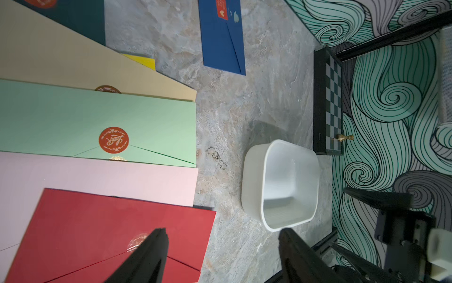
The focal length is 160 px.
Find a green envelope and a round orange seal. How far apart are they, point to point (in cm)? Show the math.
Green envelope: pixel (61, 122), depth ≈ 16.7 cm
Round orange seal: pixel (114, 139), depth ≈ 19.6 cm
Offset across the image ≈ 3.9 cm
Depth offset = 19.6 - 16.7 = 2.9 cm
Total distance = √(offset across the image² + depth offset²) = √(3.9² + 2.9²) = 4.9 cm
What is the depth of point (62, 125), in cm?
16.7
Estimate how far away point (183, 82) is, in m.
0.257
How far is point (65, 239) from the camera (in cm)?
17.0
